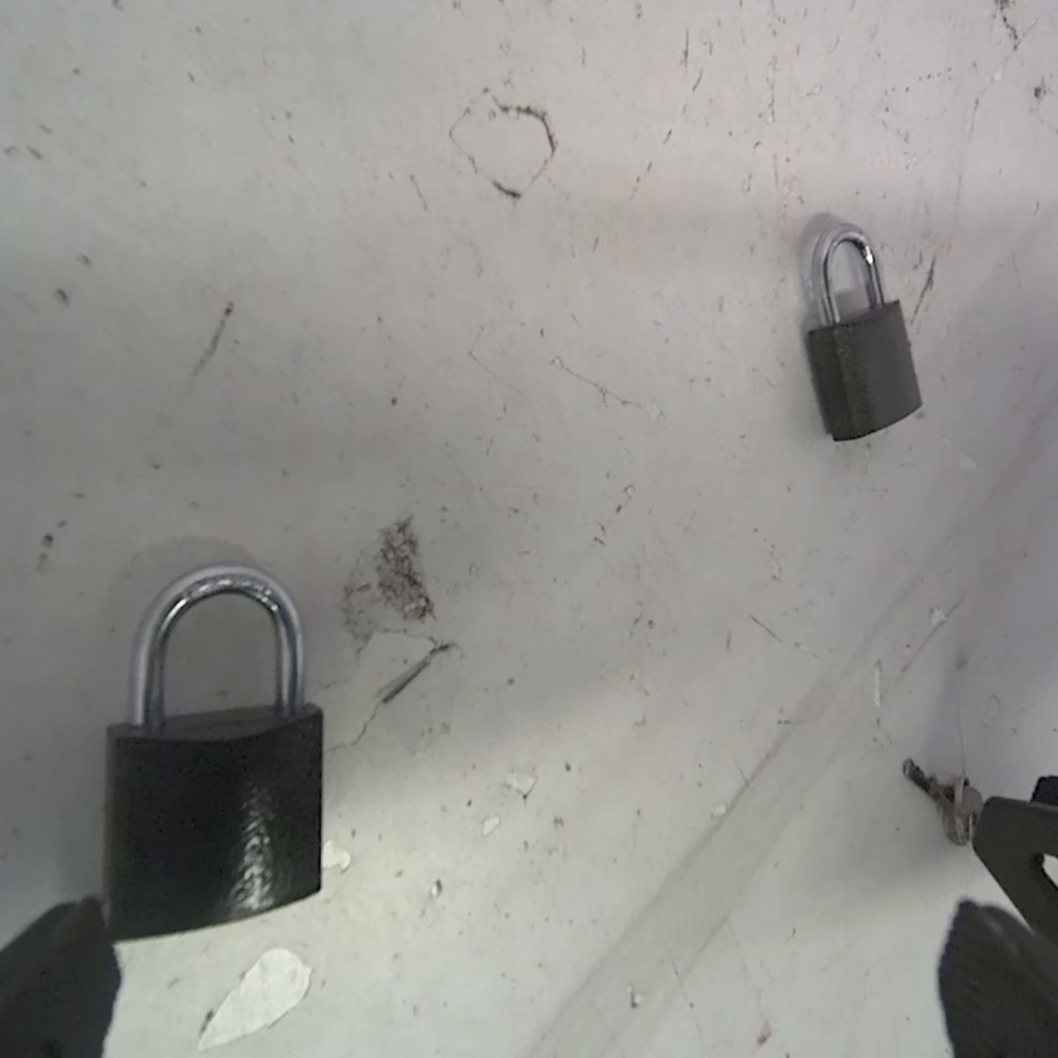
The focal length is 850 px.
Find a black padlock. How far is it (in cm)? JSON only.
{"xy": [213, 802], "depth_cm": 12.8}
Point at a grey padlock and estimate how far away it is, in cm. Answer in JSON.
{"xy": [861, 376], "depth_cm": 21.8}
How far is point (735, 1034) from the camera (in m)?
0.201
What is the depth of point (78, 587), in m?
0.130
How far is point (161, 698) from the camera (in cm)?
13.2
